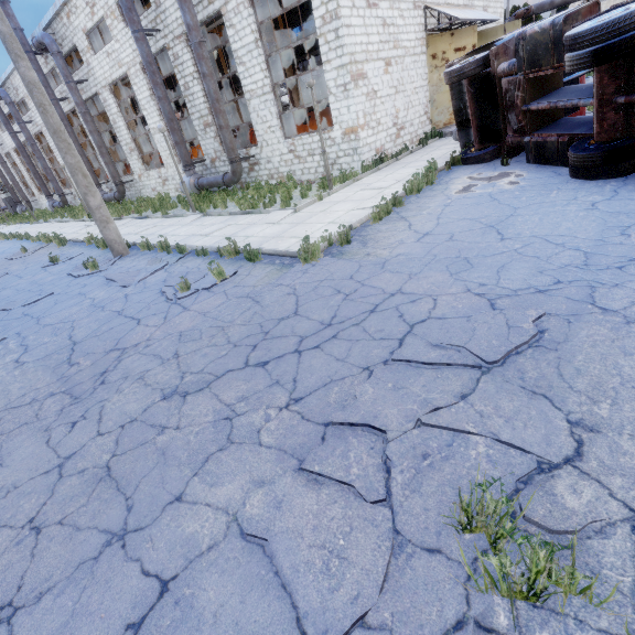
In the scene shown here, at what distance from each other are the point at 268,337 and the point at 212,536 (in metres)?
2.58

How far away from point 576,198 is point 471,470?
21.0 ft

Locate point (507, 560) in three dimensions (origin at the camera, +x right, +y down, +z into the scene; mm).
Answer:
(951, 1219, 1779)

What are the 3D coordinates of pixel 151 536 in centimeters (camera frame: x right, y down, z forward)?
(-125, 165, 263)

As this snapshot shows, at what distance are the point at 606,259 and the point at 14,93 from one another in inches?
1736

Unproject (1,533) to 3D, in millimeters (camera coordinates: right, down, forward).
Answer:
(-2692, 1838, 2952)

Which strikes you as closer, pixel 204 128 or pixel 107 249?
pixel 107 249

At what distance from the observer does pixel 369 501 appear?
246 cm

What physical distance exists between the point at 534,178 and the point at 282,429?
8530 millimetres

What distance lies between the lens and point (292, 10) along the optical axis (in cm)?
3067

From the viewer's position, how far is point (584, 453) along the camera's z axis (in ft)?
8.08

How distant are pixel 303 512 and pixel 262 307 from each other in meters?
3.57

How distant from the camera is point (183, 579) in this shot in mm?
2313

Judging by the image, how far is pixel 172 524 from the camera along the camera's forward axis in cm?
268

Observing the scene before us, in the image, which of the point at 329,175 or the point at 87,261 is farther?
the point at 329,175

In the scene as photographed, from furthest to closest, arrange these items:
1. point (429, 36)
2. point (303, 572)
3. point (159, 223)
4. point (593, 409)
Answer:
1. point (429, 36)
2. point (159, 223)
3. point (593, 409)
4. point (303, 572)

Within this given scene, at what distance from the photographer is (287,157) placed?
16055 mm

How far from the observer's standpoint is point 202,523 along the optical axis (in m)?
2.63

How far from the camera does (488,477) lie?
2.42m

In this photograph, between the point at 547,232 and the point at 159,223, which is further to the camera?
the point at 159,223

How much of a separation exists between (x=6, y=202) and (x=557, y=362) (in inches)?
2739

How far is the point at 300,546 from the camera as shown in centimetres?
230

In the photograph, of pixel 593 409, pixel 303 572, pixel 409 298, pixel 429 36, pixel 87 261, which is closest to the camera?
pixel 303 572
